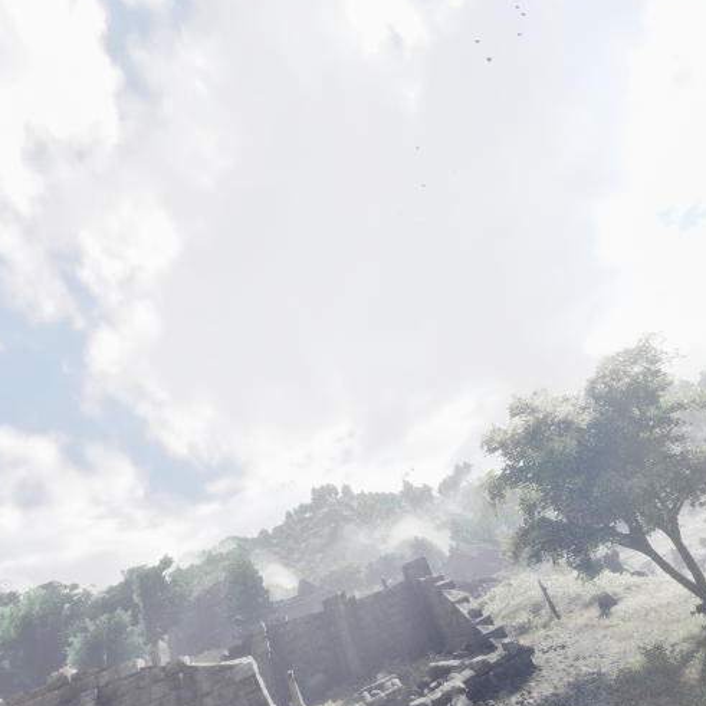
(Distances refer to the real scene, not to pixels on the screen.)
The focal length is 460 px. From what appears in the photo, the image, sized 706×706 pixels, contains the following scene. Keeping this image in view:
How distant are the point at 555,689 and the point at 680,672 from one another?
3587 mm

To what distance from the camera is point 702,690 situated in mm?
10828

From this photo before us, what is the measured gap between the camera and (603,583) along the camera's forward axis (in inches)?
884

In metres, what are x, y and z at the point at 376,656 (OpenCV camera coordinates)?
(1.22, 16.06, 23.23)

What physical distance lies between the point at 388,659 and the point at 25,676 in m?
43.0

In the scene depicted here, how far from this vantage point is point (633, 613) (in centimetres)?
1821

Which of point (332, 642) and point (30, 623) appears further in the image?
point (30, 623)

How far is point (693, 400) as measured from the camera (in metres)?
16.1

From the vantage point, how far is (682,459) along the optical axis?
15.6m

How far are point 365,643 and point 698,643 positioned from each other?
51.5ft

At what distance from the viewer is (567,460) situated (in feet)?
53.3

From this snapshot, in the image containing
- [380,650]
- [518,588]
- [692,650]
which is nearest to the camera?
[692,650]

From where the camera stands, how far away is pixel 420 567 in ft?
83.9

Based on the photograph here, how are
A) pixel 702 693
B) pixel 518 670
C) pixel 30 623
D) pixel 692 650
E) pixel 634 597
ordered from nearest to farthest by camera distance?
pixel 702 693, pixel 692 650, pixel 518 670, pixel 634 597, pixel 30 623

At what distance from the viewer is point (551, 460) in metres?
16.8

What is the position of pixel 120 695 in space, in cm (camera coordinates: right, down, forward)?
(-758, 1123, 1442)

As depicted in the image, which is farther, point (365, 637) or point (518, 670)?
point (365, 637)

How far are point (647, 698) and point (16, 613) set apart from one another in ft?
183

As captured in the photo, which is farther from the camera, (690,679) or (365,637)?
(365,637)

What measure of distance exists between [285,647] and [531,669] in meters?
13.2

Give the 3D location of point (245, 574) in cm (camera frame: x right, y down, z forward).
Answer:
(-961, 2003, 4007)

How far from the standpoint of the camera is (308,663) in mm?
22878

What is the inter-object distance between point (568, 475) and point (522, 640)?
31.5 feet
